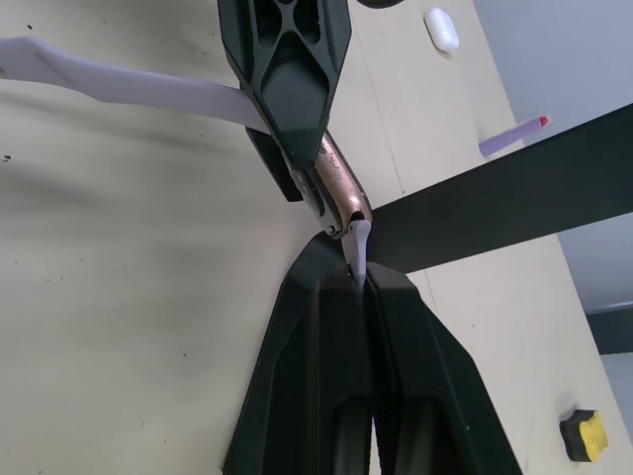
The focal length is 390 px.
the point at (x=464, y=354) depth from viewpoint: 6.7 cm
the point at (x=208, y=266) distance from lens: 18.1 cm
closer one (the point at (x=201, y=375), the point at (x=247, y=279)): The point at (x=201, y=375)
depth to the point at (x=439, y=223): 18.1 cm
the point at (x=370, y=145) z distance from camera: 31.7 cm
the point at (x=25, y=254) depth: 13.3 cm
